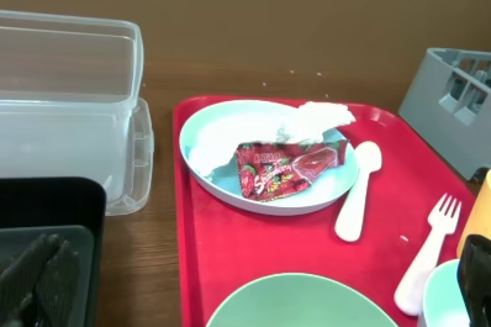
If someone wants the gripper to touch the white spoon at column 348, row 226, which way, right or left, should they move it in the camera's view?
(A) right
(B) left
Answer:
A
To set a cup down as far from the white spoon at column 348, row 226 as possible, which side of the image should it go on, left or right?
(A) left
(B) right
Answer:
A
